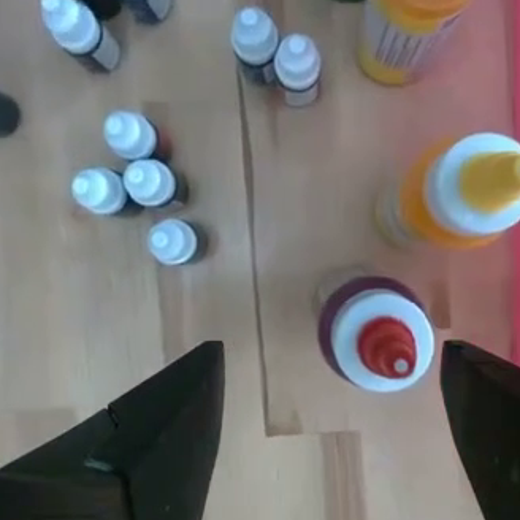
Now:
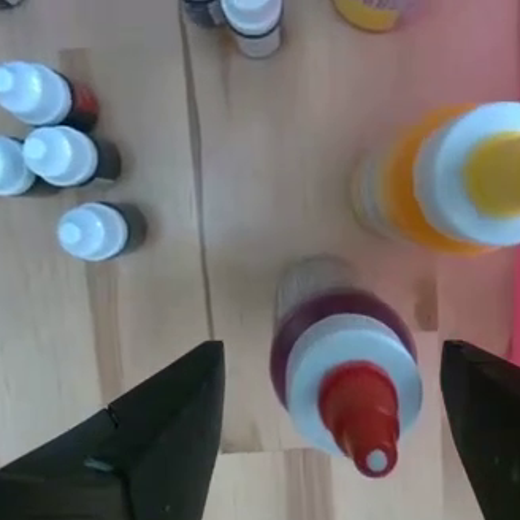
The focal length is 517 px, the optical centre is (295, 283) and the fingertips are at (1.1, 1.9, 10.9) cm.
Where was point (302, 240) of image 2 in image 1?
[334, 250]
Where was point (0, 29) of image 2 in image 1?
[99, 89]
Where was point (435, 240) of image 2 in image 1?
[441, 234]
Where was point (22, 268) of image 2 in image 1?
[107, 274]
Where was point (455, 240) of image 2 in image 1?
[456, 233]
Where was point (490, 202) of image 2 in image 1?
[478, 201]
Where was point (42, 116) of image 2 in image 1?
[137, 152]
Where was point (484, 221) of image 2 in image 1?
[475, 216]
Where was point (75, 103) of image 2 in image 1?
[159, 143]
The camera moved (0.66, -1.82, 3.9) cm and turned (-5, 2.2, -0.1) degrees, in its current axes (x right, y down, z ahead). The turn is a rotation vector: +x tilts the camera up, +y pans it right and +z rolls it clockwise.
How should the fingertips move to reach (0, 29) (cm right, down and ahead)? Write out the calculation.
Match in image 1: (99, 89)
Lens distortion: small
Corrected for the turn = (99, 89) rotated by (5, -2.2, 0.1) degrees = (68, 32)
Disparity in x = 68 - 0 = 68 px
Pixels from centre = 68 - 295 = -227 px
Depth = (focal length × move right - pixels from centre × move ahead) / disparity = (517 × 0.66 - (-227) × 3.9) / 68 = (341.22 - (-885.3)) / 68 = 1226.52 / 68 = 18.0 cm
Right of the camera = (x - centre x) × depth / focal length = (0 - 295) × 18.0 / 517 = -10.3 cm
Down from the camera = (y - centre y) × depth / focal length = (29 - 283) × 18.0 / 517 = -8.8 cm
Offset = (right, down, depth) - fingertips = (-10.3, -8.8, 18.0) - (1.1, 1.9, 10.9) = (-11.4, -10.7, 7.1) cm
Would closing now pinch that exact spot? no
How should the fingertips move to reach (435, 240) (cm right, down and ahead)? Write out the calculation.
Match in image 1: (441, 234)
Lens distortion: small
Corrected for the turn = (441, 234) rotated by (5, -2.2, 0.1) degrees = (422, 189)
Disparity in y = 189 - 240 = -51 px
Pixels from centre = 189 - 283 = -94 px
Depth = (focal length × move down - pixels from centre × move ahead) / disparity = (517 × (-1.82) - (-94) × 3.9) / (-51) = (-940.94 - (-366.6)) / (-51) = -574.34 / (-51) = 11.3 cm
Right of the camera = (x - centre x) × depth / focal length = (435 - 295) × 11.3 / 517 = 3.1 cm
Down from the camera = (y - centre y) × depth / focal length = (240 - 283) × 11.3 / 517 = -0.9 cm
Offset = (right, down, depth) - fingertips = (3.1, -0.9, 11.3) - (1.1, 1.9, 10.9) = (2.0, -2.8, 0.4) cm
Would closing now pinch that exact spot? no
